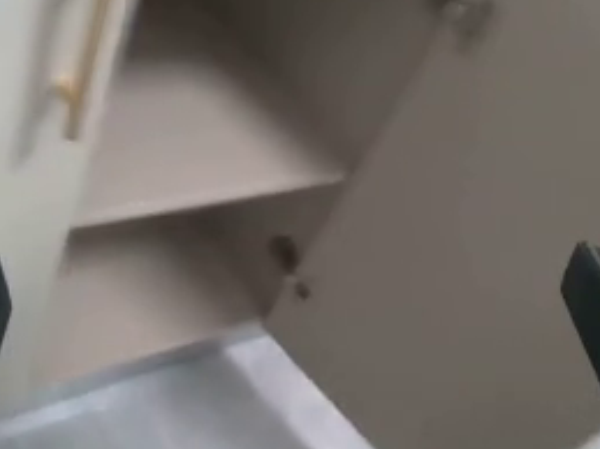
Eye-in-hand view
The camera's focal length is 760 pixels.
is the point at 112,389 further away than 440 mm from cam Yes.
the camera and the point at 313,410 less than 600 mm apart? No.
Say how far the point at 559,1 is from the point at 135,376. Looks like 718 mm.
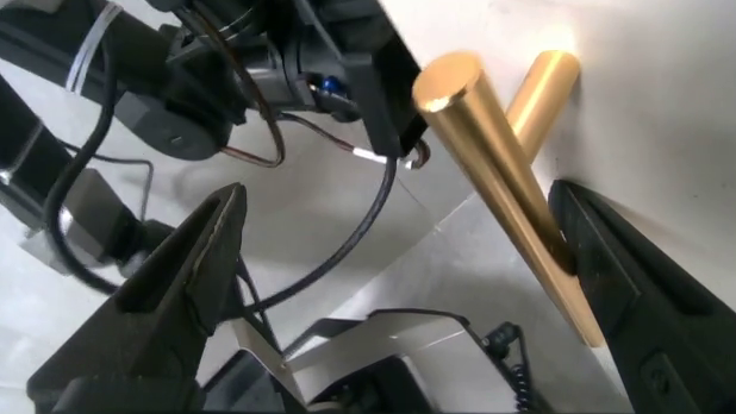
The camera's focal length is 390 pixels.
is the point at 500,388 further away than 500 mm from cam Yes.
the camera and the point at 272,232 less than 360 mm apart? No.
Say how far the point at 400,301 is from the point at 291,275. Looks like 251 mm.
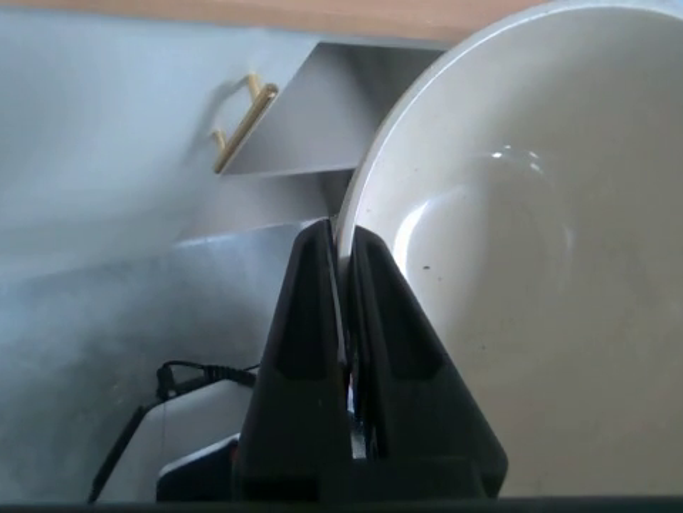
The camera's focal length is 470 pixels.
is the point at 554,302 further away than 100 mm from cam Yes.
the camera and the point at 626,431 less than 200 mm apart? Yes.
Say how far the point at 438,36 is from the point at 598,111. Looks like 194 mm.
